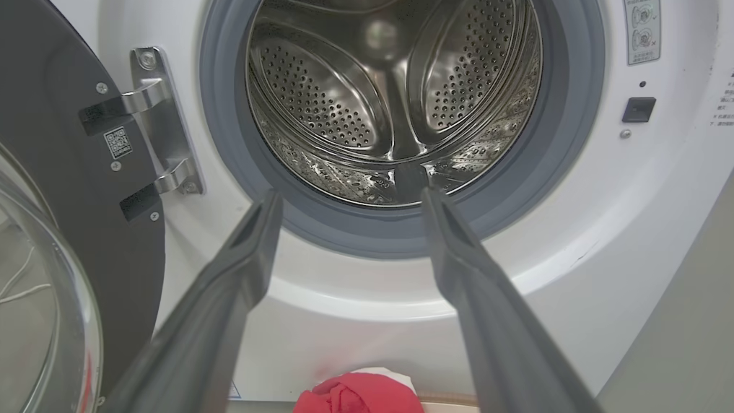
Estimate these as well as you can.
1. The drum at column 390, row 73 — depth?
around 65.4 cm
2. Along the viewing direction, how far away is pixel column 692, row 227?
around 35.0 cm
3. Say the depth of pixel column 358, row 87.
around 66.8 cm
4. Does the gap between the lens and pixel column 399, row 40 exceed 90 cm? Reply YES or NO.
NO
